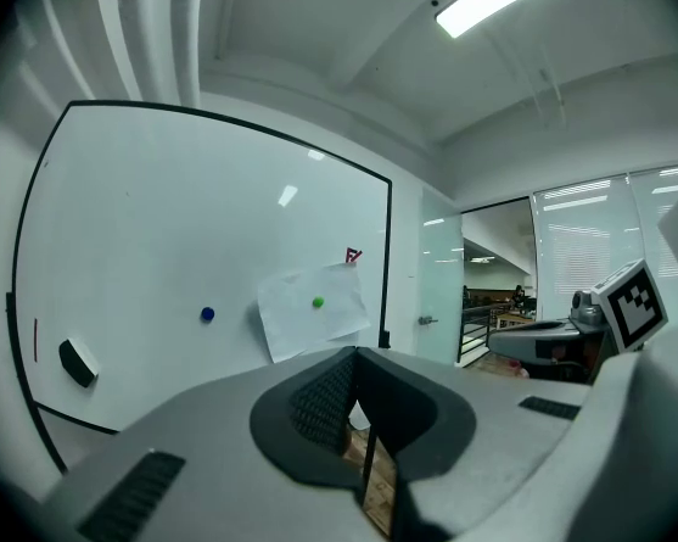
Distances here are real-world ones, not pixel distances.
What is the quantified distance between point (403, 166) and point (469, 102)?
1.282m

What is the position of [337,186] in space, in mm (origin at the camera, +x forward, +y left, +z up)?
(544, 7, 264)

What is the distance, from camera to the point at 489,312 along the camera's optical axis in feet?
10.096

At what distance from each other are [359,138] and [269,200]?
5.329 feet

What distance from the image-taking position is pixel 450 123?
1.813m

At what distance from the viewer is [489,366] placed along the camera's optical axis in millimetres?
2465

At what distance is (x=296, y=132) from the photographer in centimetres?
119.9

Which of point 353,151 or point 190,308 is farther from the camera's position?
point 353,151

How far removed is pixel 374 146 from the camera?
1631mm

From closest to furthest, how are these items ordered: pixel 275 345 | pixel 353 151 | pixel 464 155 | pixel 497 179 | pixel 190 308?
pixel 190 308 < pixel 275 345 < pixel 353 151 < pixel 497 179 < pixel 464 155

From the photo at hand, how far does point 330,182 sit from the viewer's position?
53.1 centimetres

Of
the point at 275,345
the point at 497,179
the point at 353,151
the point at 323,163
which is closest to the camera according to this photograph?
the point at 275,345

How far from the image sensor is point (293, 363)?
93 millimetres

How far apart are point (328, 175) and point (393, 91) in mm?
2197

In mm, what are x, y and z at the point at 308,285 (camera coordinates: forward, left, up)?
(501, 83, -40)

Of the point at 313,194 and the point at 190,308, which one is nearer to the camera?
the point at 190,308

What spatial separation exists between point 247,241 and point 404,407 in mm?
456

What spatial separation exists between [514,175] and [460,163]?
82.1 cm

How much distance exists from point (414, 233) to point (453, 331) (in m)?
1.368

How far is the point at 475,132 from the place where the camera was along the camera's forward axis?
177.1 cm

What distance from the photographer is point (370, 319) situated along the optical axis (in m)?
0.601

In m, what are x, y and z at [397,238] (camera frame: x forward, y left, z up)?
(1.604, -0.532, 0.299)
